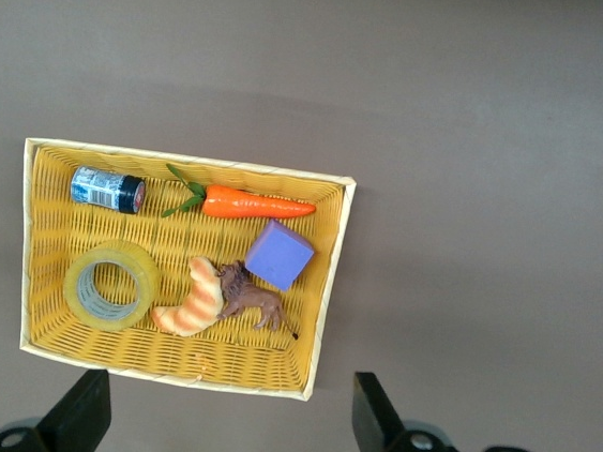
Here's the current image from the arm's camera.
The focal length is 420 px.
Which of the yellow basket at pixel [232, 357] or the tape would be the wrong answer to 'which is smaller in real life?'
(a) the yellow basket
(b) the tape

a

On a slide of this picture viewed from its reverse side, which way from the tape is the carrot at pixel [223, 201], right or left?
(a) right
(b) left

b

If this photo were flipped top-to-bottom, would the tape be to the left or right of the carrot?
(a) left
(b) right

a

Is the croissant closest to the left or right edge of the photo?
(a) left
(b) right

a

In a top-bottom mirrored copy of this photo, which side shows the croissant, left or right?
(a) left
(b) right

a

